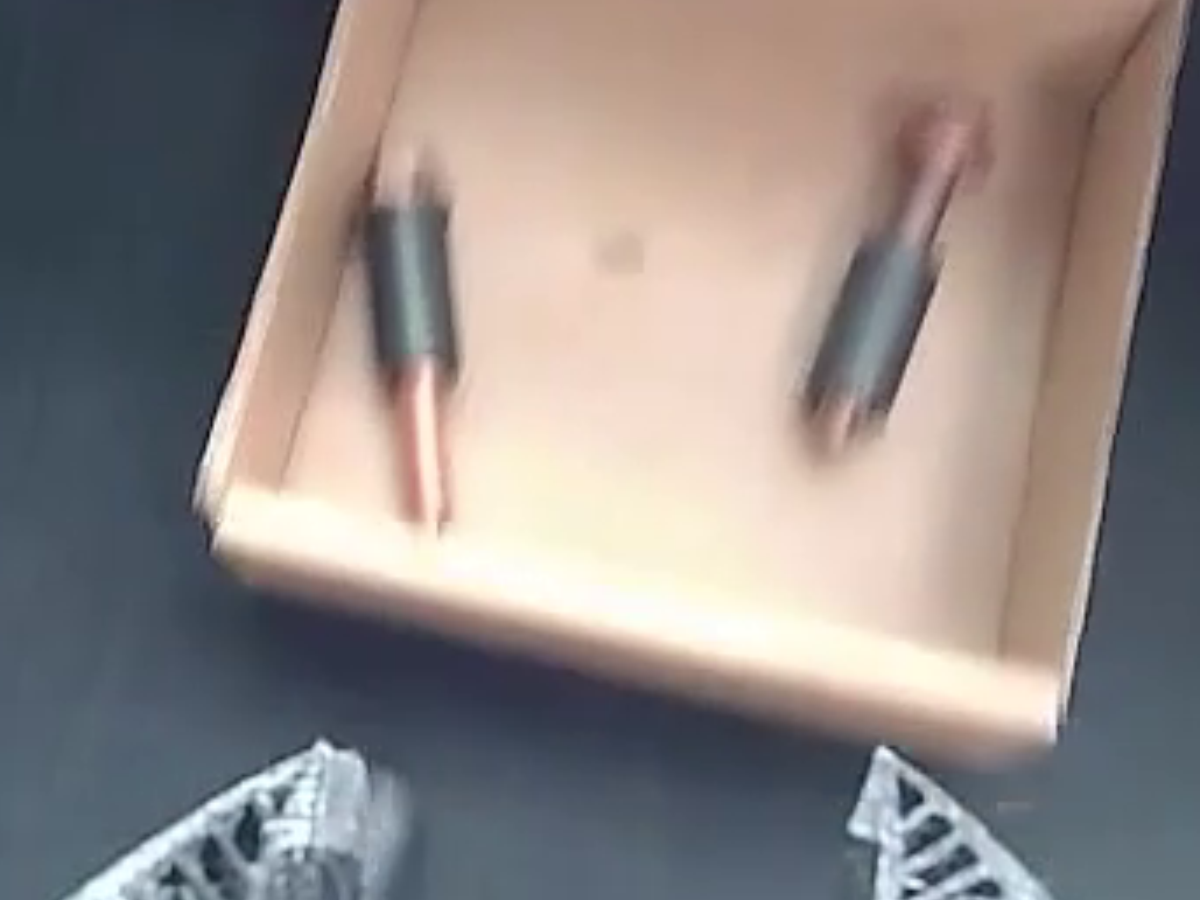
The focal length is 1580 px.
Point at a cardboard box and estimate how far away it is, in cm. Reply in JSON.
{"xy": [613, 618], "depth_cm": 28.5}
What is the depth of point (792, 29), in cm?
35.5
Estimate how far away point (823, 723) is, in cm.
31.5
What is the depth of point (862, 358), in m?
0.323
